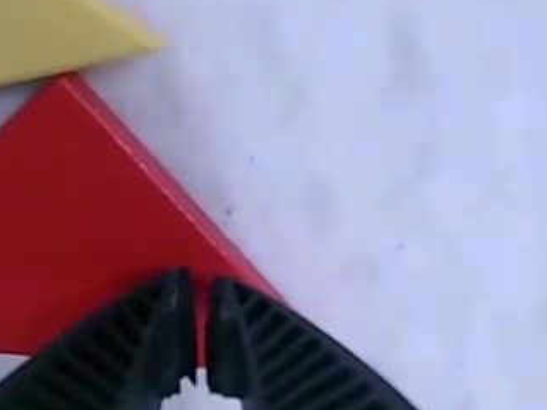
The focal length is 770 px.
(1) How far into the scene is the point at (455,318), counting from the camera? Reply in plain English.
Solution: The point at (455,318) is at a depth of 14.1 centimetres.
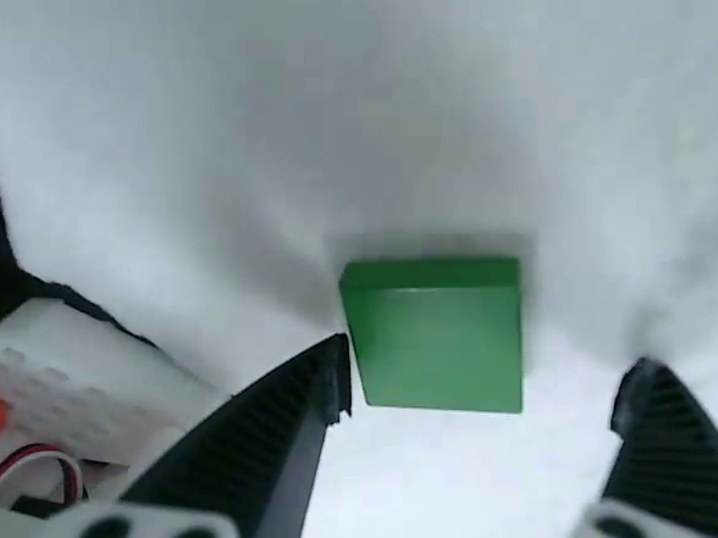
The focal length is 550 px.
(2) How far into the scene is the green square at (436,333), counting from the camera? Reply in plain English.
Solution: The green square at (436,333) is at a depth of 11.3 centimetres.
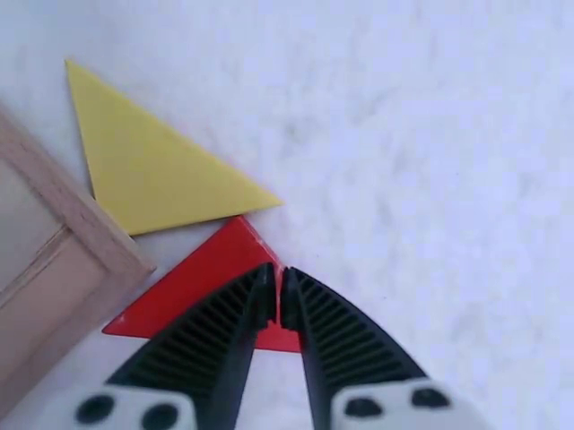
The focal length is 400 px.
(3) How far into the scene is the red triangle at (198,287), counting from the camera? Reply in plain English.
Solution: The red triangle at (198,287) is at a depth of 15.2 centimetres.
